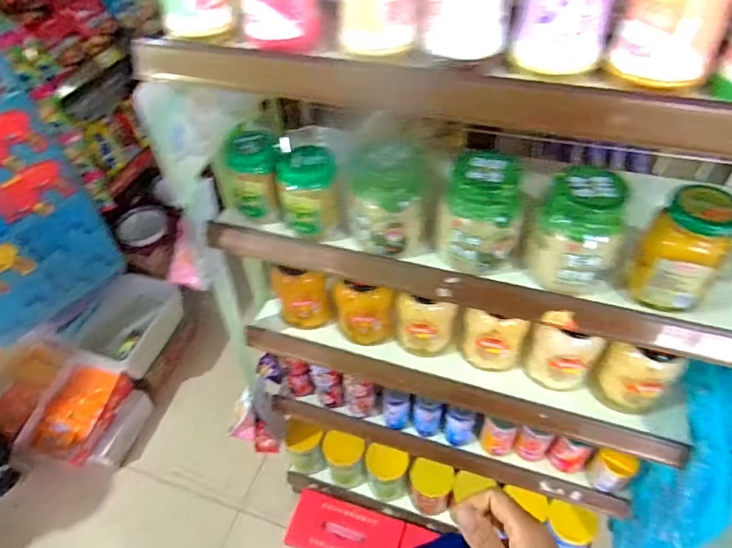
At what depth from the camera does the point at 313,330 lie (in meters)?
0.91

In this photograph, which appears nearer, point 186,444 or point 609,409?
point 609,409

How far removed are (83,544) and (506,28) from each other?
5.305 feet

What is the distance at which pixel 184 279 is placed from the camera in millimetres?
751

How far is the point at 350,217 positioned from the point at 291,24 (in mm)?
248

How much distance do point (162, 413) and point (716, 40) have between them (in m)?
1.65

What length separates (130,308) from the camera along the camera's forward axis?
5.321 feet

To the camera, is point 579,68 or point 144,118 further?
point 144,118

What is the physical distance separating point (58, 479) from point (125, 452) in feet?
0.62

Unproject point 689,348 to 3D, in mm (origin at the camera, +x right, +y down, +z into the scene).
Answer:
(413, 96, 641)

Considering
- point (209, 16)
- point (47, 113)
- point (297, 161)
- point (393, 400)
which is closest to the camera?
point (209, 16)

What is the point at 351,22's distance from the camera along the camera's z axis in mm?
480

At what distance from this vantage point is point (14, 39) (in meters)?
1.05

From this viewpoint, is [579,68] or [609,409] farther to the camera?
[609,409]

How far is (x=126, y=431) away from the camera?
59.14 inches

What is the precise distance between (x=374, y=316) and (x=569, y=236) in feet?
1.14

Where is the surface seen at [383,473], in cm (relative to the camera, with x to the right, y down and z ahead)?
(4.2, 47.6, 119.0)

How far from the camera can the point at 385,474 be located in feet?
3.90

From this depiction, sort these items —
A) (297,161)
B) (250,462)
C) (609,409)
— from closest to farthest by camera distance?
(297,161) < (609,409) < (250,462)

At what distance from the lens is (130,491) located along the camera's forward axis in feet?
4.75

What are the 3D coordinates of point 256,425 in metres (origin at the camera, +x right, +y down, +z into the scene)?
(-0.245, 0.339, 1.119)

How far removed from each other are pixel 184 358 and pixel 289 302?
967mm

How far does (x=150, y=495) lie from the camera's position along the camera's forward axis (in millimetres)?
1436
